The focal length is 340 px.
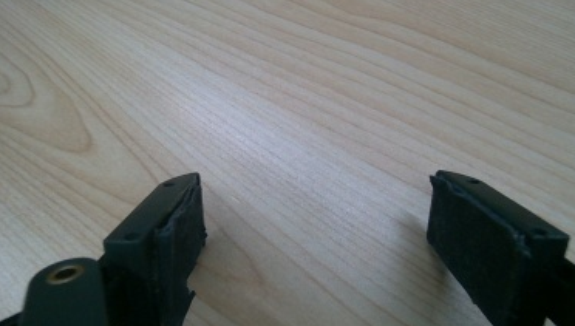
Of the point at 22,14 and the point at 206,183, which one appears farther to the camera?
the point at 22,14

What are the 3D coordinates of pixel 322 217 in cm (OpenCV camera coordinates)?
(1.1, 1.7, 10.8)

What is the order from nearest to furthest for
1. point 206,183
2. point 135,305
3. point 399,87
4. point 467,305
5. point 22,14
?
point 135,305 < point 467,305 < point 206,183 < point 399,87 < point 22,14

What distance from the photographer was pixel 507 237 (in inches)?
2.47

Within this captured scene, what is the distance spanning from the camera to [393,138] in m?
0.124

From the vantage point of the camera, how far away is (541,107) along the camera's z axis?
0.131 metres

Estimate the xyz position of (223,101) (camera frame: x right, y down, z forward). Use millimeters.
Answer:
(-25, -24, 133)

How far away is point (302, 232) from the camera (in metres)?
0.105

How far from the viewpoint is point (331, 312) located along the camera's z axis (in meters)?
0.093

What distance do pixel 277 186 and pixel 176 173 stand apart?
35 mm

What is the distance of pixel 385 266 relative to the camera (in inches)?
3.93

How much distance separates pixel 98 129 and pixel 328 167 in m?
0.087

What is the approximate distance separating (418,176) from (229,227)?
6.6 cm

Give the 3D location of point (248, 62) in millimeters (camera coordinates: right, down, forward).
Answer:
(-17, -43, 145)

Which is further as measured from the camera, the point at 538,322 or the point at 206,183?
the point at 206,183

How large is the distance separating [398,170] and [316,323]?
58mm

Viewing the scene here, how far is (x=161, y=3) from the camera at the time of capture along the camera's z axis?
0.543 ft

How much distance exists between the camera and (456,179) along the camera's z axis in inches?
3.23

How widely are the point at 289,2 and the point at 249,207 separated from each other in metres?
0.110

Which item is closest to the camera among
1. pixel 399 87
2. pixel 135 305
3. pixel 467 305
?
pixel 135 305

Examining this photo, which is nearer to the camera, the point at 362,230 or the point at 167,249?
the point at 167,249

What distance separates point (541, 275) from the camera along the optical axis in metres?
0.060
